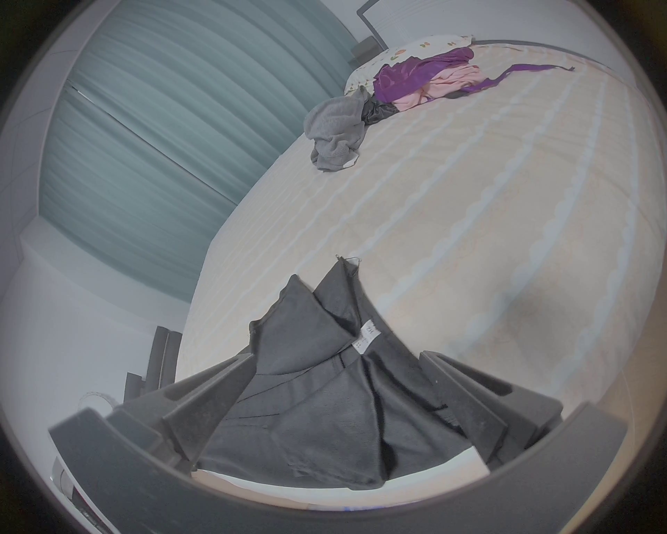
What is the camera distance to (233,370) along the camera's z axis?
68 millimetres

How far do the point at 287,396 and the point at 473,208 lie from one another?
30.1 cm

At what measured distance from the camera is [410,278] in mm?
175

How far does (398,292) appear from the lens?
0.579ft

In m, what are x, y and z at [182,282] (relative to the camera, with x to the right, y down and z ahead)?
(-1.981, 0.196, 1.938)

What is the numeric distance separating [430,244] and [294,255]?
0.772 feet

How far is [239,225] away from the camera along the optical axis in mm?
806

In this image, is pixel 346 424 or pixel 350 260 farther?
pixel 350 260

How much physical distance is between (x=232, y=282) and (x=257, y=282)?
0.181 meters

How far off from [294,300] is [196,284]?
2.501 meters

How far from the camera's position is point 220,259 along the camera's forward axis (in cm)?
76.3

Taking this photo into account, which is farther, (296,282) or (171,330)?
(171,330)

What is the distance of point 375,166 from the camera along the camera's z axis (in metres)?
0.298

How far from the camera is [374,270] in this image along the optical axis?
8.15 inches

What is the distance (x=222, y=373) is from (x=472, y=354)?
0.541ft

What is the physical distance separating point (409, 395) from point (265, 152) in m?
1.677

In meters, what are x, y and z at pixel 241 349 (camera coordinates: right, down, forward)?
(-0.182, 0.161, 0.314)

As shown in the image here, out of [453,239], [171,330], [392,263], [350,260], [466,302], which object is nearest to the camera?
[466,302]

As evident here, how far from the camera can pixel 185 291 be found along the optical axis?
2047 mm

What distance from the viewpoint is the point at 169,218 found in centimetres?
137.3

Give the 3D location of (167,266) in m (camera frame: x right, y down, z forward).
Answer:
(-2.027, -0.013, 1.719)

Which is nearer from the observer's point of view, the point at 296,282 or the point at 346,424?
the point at 346,424

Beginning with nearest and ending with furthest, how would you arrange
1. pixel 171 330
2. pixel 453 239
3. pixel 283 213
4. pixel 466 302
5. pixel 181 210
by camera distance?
pixel 466 302, pixel 453 239, pixel 283 213, pixel 181 210, pixel 171 330
